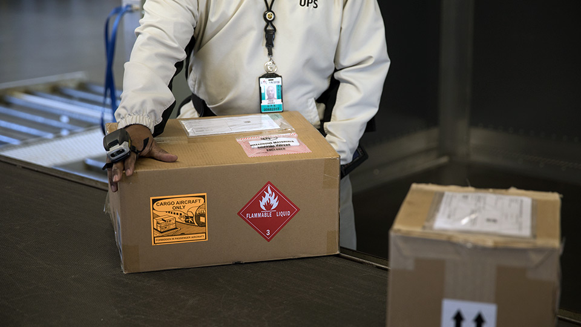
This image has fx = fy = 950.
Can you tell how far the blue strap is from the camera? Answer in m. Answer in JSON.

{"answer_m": 3.94}

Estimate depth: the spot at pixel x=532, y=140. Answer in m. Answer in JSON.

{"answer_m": 5.06}

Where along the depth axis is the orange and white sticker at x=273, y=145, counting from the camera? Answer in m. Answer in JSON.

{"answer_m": 2.23}

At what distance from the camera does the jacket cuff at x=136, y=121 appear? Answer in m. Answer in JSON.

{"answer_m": 2.28}

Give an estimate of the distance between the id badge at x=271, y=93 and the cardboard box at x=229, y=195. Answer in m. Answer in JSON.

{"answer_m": 0.58}

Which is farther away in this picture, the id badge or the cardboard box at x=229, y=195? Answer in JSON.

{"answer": "id badge"}

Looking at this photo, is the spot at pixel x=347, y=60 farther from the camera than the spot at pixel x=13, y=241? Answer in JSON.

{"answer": true}

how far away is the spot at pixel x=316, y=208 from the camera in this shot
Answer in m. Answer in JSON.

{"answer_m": 2.22}

